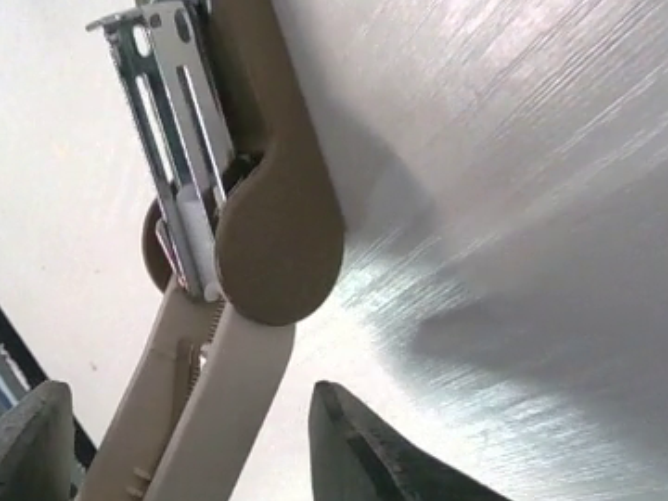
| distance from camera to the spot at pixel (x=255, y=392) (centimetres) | 13.4 |
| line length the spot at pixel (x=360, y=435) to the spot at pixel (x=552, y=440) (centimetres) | 3.5 |
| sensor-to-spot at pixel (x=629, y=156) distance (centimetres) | 9.9 |
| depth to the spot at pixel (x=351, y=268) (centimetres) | 14.7 |
